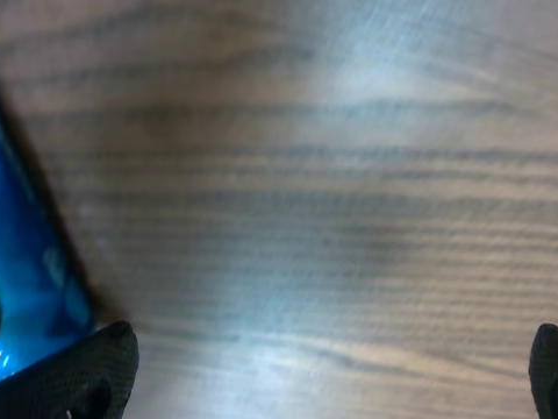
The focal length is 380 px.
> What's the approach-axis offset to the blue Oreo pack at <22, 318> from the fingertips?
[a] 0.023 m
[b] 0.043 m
a
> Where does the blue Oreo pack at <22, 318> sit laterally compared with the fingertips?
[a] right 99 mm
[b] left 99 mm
b
